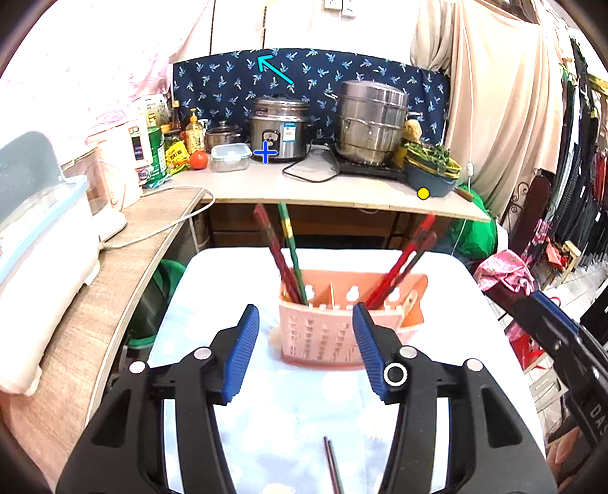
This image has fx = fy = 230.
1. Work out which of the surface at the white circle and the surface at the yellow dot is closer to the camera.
the surface at the white circle
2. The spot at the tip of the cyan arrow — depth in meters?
approx. 0.827m
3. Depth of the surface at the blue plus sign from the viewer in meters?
approx. 0.860m
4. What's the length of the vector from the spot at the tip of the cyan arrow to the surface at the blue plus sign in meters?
approx. 0.524m
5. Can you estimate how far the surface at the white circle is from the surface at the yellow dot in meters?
approx. 0.891m
